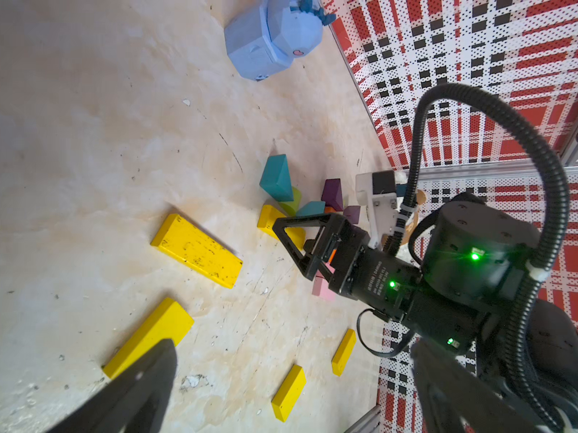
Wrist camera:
The picture puts point (91, 330) at a depth of 174 millimeters.
The z-distance from the camera to point (218, 25) is 255 millimeters.
Relative to the camera, point (517, 348) sits at a depth of 169 millimeters.
The camera is separated from point (376, 138) by 709 millimeters.
Between point (94, 265) and point (528, 99), the one that lies farther from the camera is point (528, 99).
